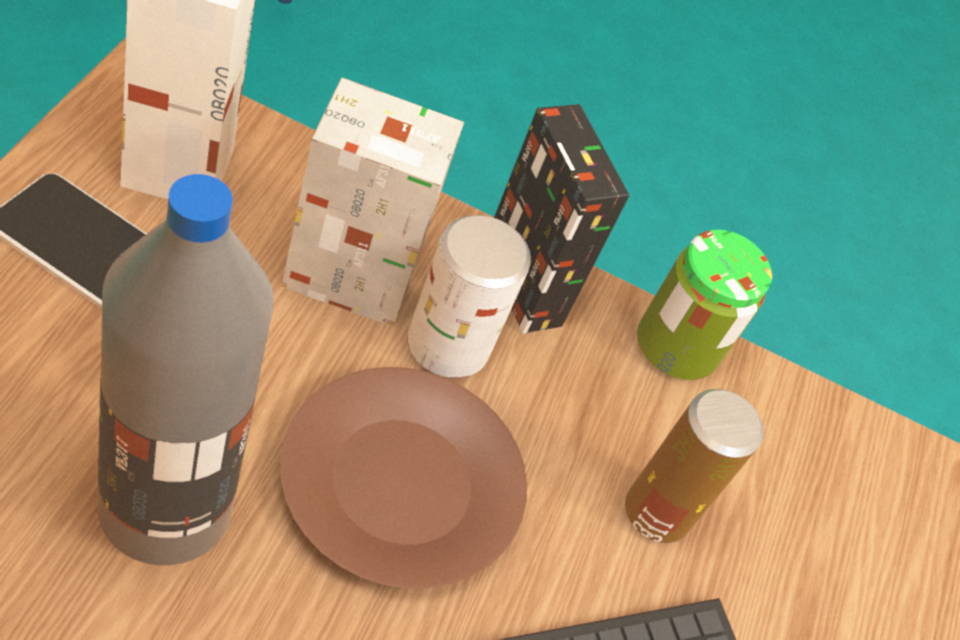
I'm wondering how far the jar at <704, 304> is from pixel <162, 197>. (in cm)
=> ~43.2 centimetres
Is the bottle at <179, 377> more in the foreground than pixel <762, 330>? Return a boolean.
=> true
Need the farther of pixel <320, 101> and pixel <952, 111> from the camera.
=> It would be pixel <952, 111>.
